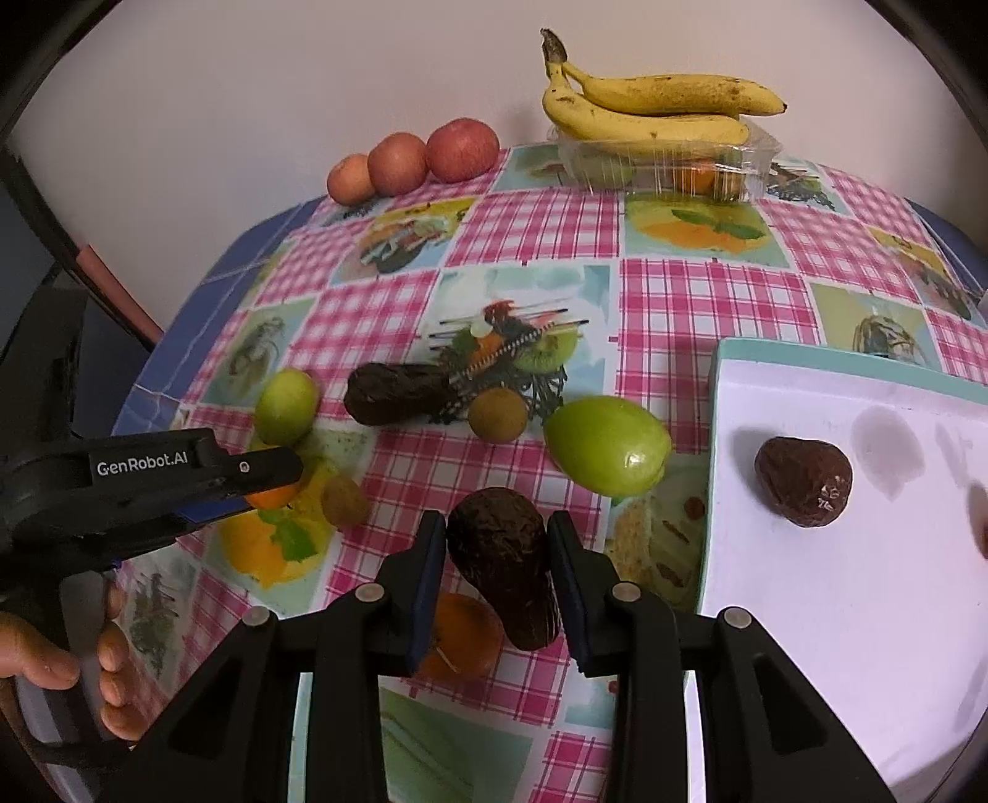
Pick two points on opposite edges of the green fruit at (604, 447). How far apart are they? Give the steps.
Actual span ≈ 3.7 cm
Edge pixels: (588, 489), (623, 399)
Span in the image = sqrt((623 - 588)^2 + (489 - 399)^2) = 97 px
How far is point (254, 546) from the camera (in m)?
0.19
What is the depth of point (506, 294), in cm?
22.7
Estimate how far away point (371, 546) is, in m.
0.17
